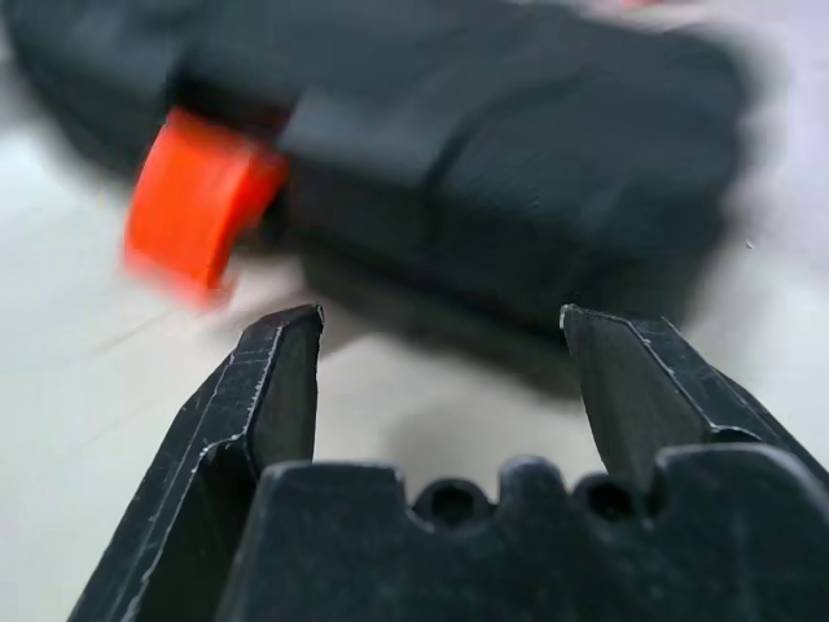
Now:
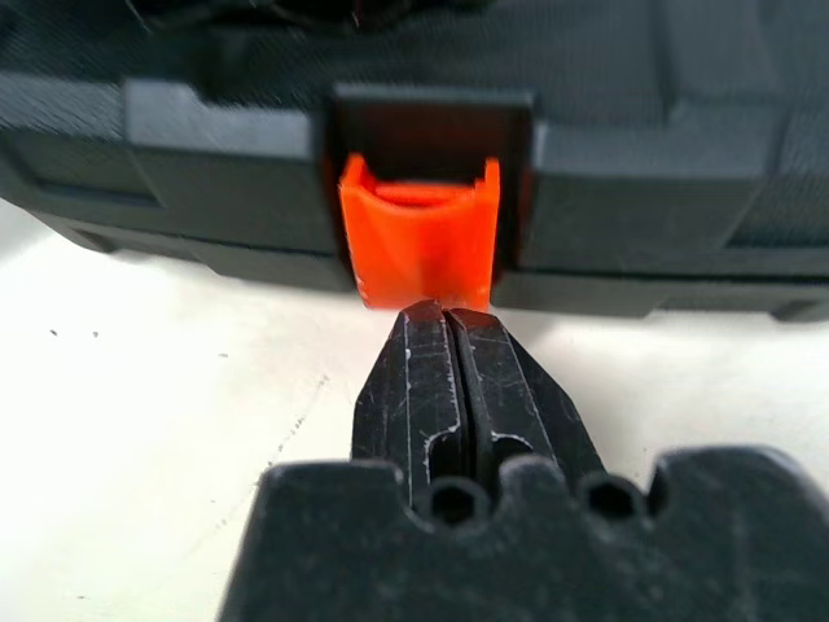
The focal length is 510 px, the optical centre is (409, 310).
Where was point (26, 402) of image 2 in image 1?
out of view
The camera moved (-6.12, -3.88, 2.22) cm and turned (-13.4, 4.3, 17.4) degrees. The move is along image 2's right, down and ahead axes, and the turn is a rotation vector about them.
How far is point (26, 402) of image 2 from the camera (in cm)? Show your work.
In image 1: out of view, so can't triangulate
Estimated depth ≈ 12.7 cm
